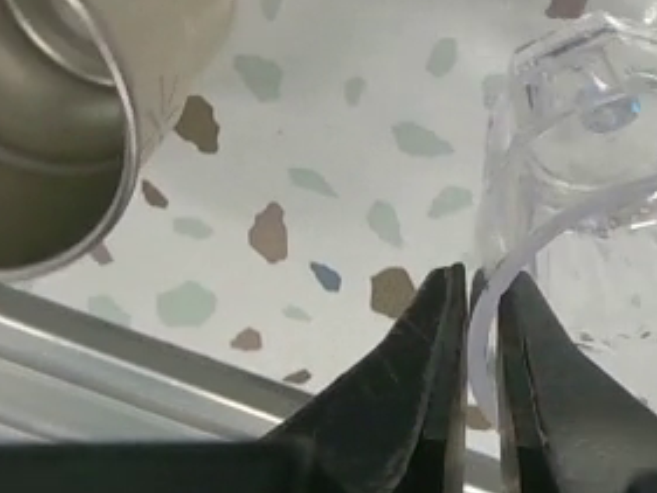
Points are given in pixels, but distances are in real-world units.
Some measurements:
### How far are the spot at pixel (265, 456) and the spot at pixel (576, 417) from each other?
Just about 0.055 m.

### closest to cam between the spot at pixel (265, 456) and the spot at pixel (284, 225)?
Pretty sure it's the spot at pixel (265, 456).

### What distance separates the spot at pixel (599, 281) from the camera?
Estimated at 0.150 m.

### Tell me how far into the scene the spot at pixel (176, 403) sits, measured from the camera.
The camera is 0.322 m from the spot at pixel (176, 403).

